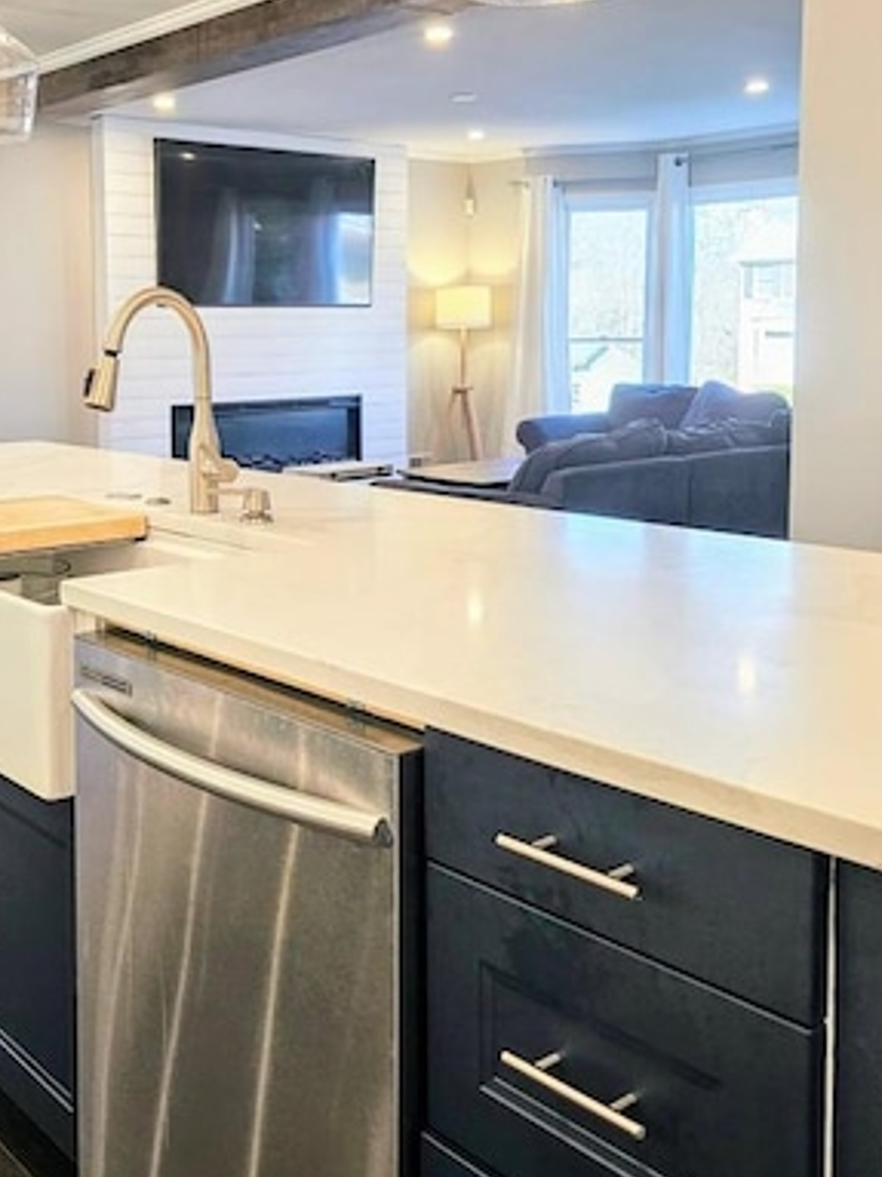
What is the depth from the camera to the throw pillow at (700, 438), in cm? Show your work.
Edge pixels: (667, 448), (732, 441)
Physical span parallel to the image plane ≈ 25.8 cm
Span in pixels = √((732 - 667)² + (448 - 441)²) = 65 px
Focal length ≈ 1290 px
Distance = focal length · physical span / span in pixels = 1290 · 25.8 / 65 = 512.0 cm
